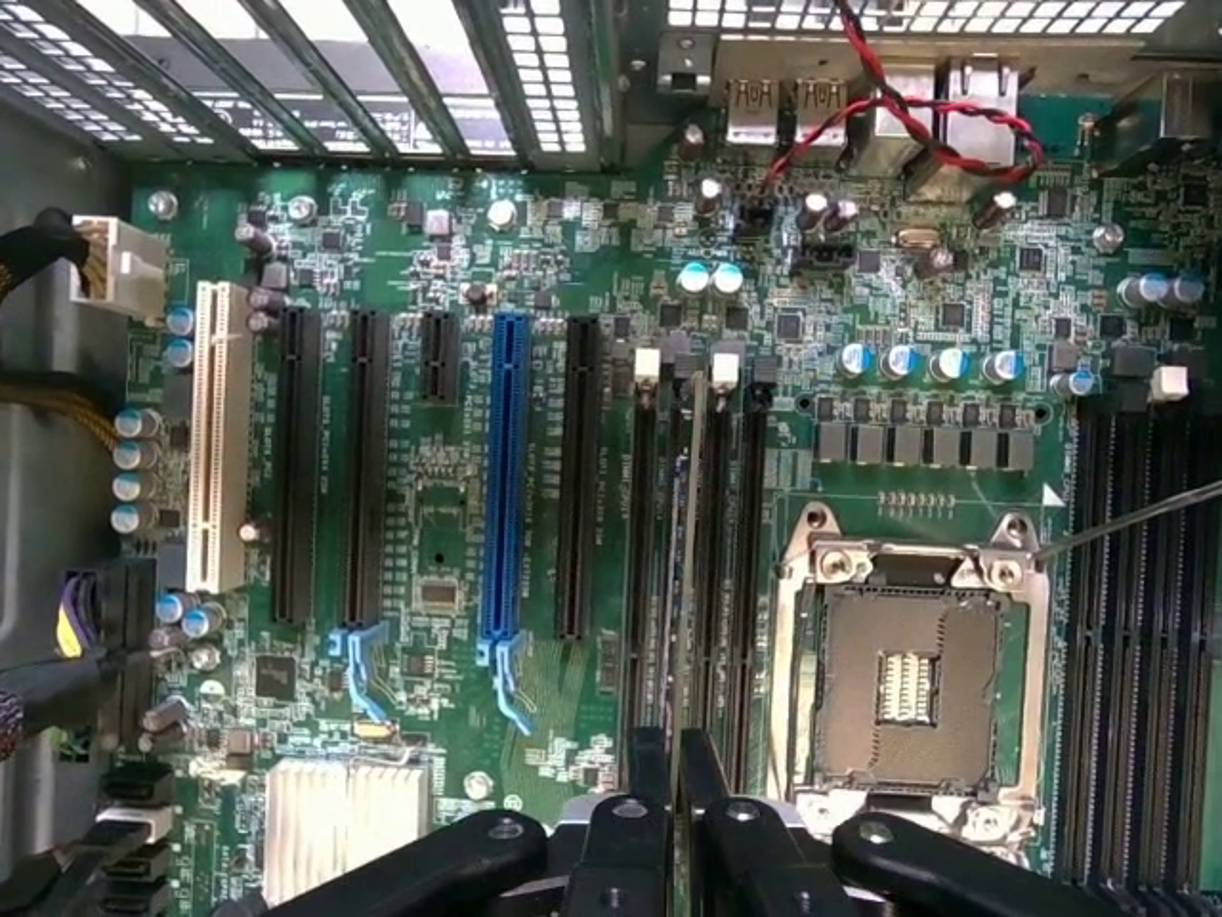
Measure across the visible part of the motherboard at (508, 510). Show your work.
True size ~ 29.9 cm
Edge pixels: (115, 522), (1176, 490)
Size in the image = sqrt((1176 - 115)**2 + (522 - 490)**2) = 1061 px
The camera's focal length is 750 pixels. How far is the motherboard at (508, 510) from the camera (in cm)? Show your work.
Depth = focal length * true size / size in the image = 750 * 29.9 / 1061 = 21.1 cm
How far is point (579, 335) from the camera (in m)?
0.208
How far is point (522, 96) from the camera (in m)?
0.173
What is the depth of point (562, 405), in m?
0.216
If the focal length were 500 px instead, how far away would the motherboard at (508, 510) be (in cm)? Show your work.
Depth = focal length * true size / size in the image = 500 * 29.9 / 1061 = 14.1 cm
